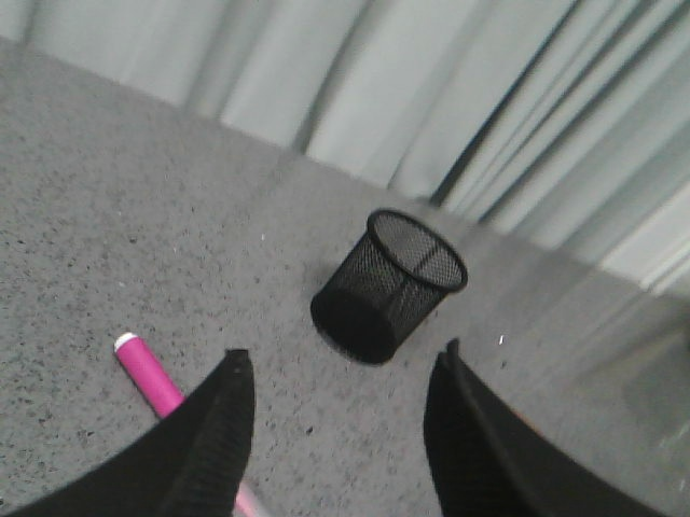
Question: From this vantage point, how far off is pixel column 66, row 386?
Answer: 0.277 m

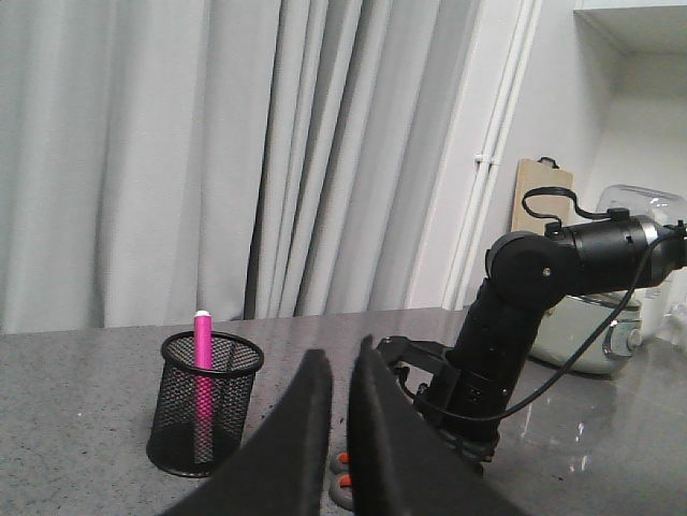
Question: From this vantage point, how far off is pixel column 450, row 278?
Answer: 1.214 m

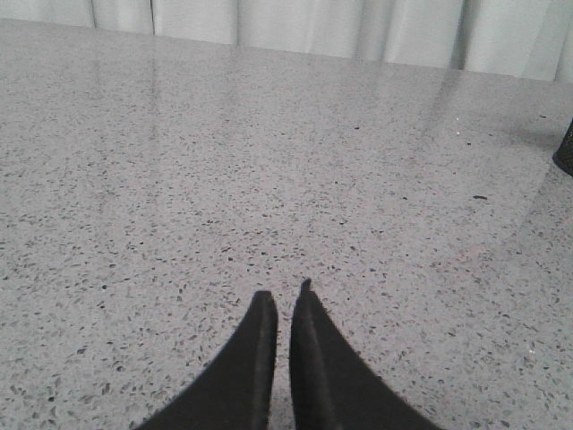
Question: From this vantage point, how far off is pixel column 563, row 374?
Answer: 0.183 m

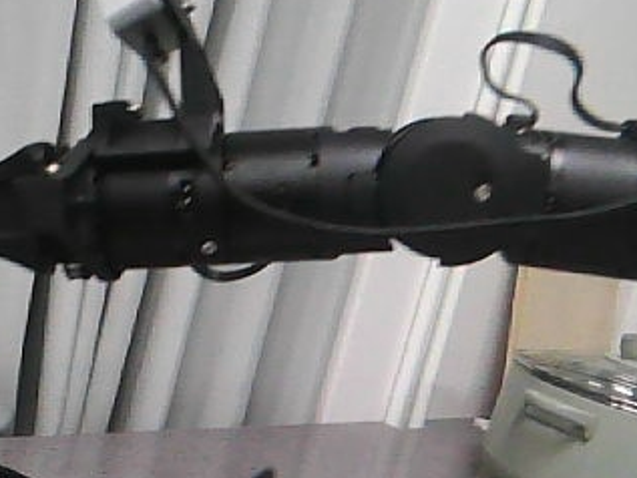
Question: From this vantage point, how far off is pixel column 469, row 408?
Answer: 1.371 m

